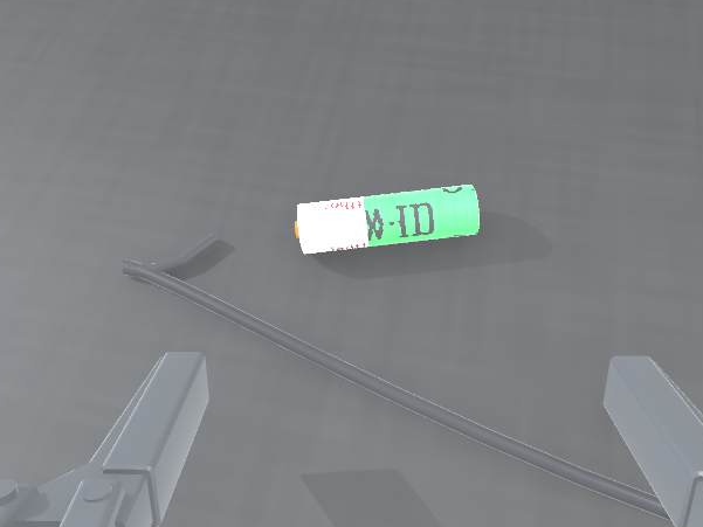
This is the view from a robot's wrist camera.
**distance camera the battery at pixel [387, 219]
Report lengths in mm. No need to be exact. Digits only.**
180

**Compute the norm of the vector from the battery at pixel [387, 219] to the point at [47, 312]. Report lengths in mm. No need to be exact. Digits only.**
101

**Let me know the depth of the point at [459, 155]. Report lengths in mm. No need to be exact. Digits only.**
206

**distance from camera to the point at [49, 349] in mm? No need to be exact. Digits only.**
182

**Say how far the point at [213, 26] is from the point at [459, 155]. Report lengths in mm. No need to be exact. Digits only.**
109

**So how far away from us is the point at [213, 26] in this picture in mm? No need to be exact. Digits only.**
245

**Is distance camera to the point at [47, 312] smaller than 100mm? Write 1 for yes and 0 for no.**
0

**How much distance separates the camera from the point at [324, 432] in mm? No need to be exact. Digits only.**
165

